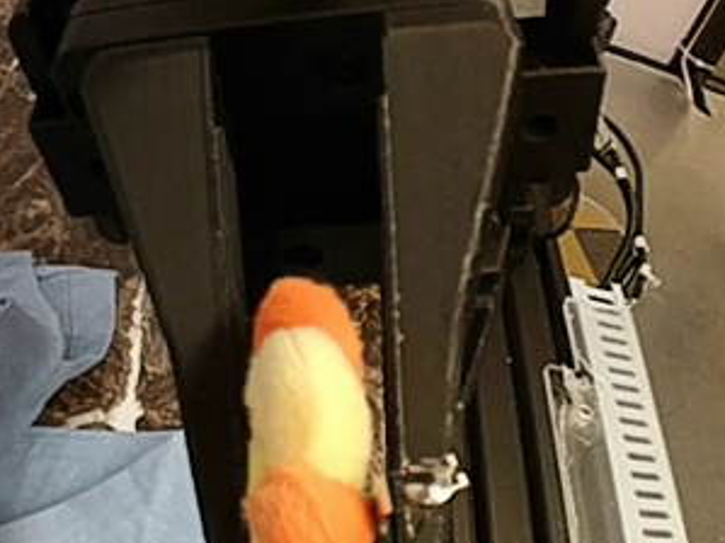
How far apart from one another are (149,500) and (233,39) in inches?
8.17

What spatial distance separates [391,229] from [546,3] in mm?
54

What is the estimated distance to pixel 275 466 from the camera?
0.247 feet

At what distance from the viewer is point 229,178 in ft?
0.365

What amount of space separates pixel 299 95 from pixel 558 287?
1.200 feet

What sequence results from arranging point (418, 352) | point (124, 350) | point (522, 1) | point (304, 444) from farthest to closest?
point (124, 350) → point (522, 1) → point (418, 352) → point (304, 444)

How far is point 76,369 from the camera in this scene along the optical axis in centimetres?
28.3

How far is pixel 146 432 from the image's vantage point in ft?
1.061

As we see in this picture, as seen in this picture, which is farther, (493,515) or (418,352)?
(493,515)

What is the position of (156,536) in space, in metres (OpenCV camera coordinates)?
(-0.071, 0.094, 0.276)

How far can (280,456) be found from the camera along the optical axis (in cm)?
7.6

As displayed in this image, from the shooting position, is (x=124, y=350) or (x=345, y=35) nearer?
(x=345, y=35)

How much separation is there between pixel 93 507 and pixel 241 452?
0.668ft

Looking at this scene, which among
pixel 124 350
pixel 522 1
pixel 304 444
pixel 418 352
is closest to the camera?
pixel 304 444

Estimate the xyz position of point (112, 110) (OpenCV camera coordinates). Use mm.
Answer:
(-35, -23, 112)

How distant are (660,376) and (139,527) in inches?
11.86

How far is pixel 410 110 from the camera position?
108 millimetres

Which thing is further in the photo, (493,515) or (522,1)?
(493,515)

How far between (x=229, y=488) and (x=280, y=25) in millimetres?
65

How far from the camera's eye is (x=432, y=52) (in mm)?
111

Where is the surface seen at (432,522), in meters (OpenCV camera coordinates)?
(0.009, 0.030, 0.097)

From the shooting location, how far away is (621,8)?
716 mm

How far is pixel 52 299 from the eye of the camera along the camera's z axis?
0.341 meters
